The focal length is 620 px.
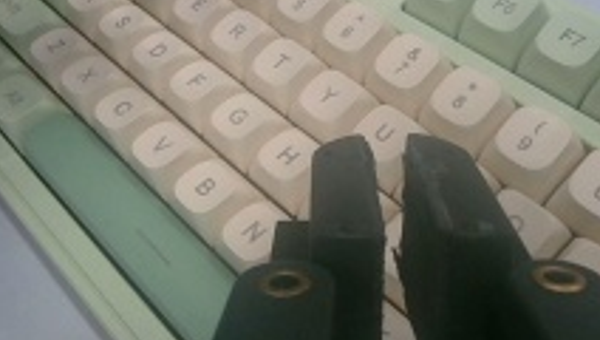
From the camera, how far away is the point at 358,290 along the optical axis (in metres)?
0.074

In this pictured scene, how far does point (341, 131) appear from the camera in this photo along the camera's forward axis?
6.03 inches

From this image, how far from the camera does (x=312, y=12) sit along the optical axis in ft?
0.560

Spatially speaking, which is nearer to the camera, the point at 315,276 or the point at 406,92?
the point at 315,276

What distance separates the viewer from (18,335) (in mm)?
171

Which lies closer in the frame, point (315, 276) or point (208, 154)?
point (315, 276)

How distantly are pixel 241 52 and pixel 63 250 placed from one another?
70 millimetres

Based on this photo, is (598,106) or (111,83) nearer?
(598,106)

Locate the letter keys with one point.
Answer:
(386,140)

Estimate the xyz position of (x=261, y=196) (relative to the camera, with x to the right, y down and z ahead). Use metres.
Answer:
(-0.009, 0.007, 0.149)

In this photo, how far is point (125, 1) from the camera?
198 millimetres

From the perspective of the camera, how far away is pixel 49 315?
173 millimetres

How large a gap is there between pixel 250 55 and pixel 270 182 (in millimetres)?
43

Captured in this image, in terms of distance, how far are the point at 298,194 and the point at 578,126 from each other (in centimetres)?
6.8

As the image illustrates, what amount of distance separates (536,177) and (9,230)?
152 mm

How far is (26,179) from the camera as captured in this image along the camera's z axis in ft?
0.565

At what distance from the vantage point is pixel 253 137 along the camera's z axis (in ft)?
0.513

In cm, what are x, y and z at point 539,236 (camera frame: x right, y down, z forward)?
(5.0, 1.4, 12.4)
